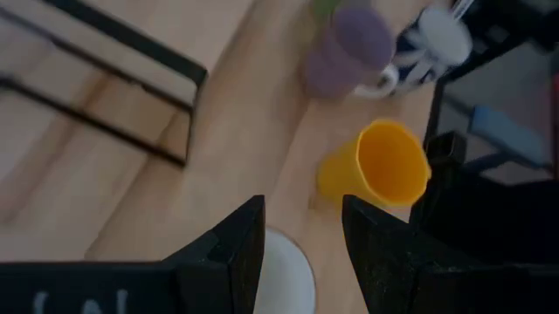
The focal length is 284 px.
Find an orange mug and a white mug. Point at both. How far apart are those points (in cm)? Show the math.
Orange mug: at (380, 170), depth ~ 33.3 cm
White mug: at (446, 37), depth ~ 36.1 cm
Offset in the image plane ~ 19.6 cm
Depth offset = 36.1 - 33.3 = 2.8 cm
Total distance = sqrt(offset in the image plane**2 + depth offset**2) = sqrt(19.6**2 + 2.8**2) = 19.8 cm
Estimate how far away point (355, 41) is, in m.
0.33
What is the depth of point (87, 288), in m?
0.03
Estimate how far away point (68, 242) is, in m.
0.25
